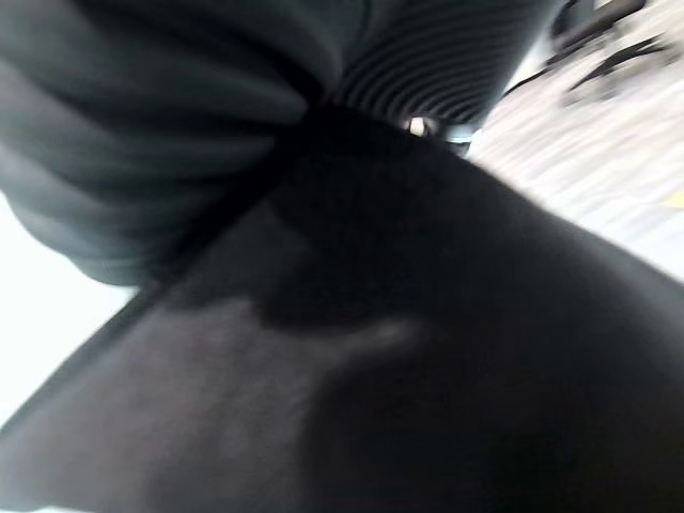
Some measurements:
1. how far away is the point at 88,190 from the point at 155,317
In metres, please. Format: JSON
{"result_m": 0.025}
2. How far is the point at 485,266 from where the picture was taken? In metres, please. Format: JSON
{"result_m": 0.063}
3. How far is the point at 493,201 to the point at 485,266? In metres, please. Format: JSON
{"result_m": 0.014}
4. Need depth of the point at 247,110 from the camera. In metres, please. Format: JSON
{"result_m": 0.049}
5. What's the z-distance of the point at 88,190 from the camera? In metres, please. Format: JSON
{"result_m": 0.054}
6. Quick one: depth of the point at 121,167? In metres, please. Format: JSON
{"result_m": 0.051}
